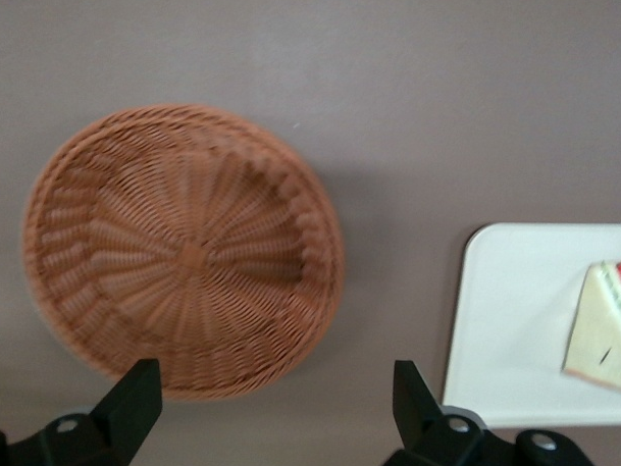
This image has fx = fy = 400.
depth of the bare basket at pixel (184, 249) Somewhere near 40.4 centimetres.
I want the one farther from the camera, the sandwich at pixel (602, 331) or the point at (265, 149). The sandwich at pixel (602, 331) is farther.
Depth reading at the tray at pixel (511, 325)? I'd say 46.7 centimetres.
I'm trying to figure out if the point at (537, 236) or the point at (611, 430) is closer to the camera. Which? the point at (537, 236)
Does the point at (5, 398) appear deeper in the image than the point at (54, 216)? Yes
Q: distance between the bare basket at pixel (184, 249) and the sandwich at pixel (602, 331)? They're about 46.1 centimetres apart.
please estimate depth for the point at (146, 34) Approximately 36.0 centimetres.
From this vantage point, how far off is the point at (359, 80)? 38.2 centimetres from the camera.
